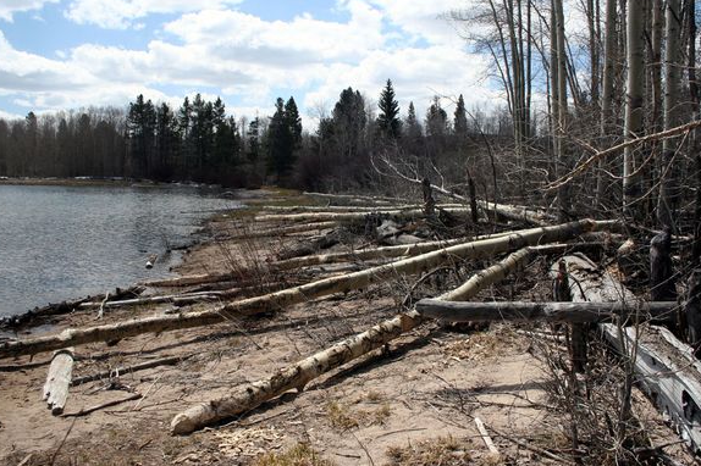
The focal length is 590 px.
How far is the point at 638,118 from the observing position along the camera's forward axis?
7757 mm

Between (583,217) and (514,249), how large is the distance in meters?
1.57

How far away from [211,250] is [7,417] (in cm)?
1323

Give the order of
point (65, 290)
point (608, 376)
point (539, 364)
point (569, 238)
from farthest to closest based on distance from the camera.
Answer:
point (65, 290) → point (569, 238) → point (539, 364) → point (608, 376)

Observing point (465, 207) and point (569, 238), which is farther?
point (465, 207)

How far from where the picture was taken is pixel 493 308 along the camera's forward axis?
5.38m

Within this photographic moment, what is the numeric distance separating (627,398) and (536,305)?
5.75 feet

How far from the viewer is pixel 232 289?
9836 millimetres

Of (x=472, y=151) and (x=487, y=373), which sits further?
(x=472, y=151)

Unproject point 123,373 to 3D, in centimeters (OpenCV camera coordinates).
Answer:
(-266, 165, 696)

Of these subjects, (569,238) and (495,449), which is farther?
(569,238)

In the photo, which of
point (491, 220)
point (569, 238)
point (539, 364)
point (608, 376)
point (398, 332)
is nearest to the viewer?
point (608, 376)

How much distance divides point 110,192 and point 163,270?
46.3 meters

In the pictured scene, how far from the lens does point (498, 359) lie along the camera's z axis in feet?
18.7

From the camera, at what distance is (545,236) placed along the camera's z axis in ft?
27.5

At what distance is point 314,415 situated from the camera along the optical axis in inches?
194

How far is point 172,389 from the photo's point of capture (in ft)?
20.4

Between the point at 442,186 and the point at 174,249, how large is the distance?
33.9ft

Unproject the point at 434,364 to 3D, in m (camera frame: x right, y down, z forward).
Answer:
(0.82, 1.29, 5.85)

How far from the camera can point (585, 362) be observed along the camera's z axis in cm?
404

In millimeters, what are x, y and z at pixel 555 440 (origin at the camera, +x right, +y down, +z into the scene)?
(1313, 1337, 3820)

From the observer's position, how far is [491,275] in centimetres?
727

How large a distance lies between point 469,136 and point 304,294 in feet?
20.3
